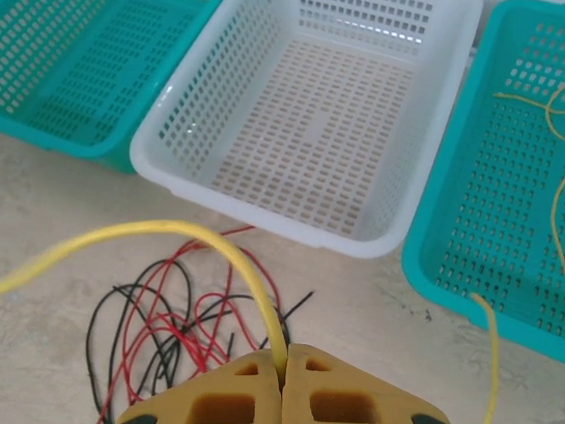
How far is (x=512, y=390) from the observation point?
1.211ft

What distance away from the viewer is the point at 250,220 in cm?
34.5

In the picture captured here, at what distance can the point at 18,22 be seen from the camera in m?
0.508

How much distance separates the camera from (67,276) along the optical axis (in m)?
0.444

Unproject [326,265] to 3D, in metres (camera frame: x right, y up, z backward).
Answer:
(0.046, -0.057, -0.431)

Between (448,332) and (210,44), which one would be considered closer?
(448,332)

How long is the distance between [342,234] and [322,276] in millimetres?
50

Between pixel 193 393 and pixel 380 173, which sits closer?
pixel 193 393

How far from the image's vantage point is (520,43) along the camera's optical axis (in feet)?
1.489

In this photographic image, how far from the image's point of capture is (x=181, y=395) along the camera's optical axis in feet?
0.228

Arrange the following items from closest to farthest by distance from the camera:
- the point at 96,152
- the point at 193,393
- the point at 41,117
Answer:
the point at 193,393 → the point at 96,152 → the point at 41,117

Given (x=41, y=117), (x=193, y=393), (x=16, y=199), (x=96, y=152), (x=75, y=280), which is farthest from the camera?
(x=41, y=117)

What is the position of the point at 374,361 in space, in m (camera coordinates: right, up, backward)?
(0.088, -0.143, -0.387)

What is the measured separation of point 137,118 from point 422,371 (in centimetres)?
36.5

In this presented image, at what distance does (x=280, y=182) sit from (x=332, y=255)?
10.3 cm

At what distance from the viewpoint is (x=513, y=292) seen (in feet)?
1.320

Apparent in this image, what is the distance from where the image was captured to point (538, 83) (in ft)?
1.571

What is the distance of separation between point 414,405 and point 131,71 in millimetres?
588

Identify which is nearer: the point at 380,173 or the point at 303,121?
the point at 380,173

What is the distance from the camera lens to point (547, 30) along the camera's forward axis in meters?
0.437

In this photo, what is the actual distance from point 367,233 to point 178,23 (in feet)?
1.368

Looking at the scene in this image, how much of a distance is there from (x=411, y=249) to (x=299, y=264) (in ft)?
0.463

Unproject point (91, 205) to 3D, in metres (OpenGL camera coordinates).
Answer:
(-0.225, 0.007, -0.480)
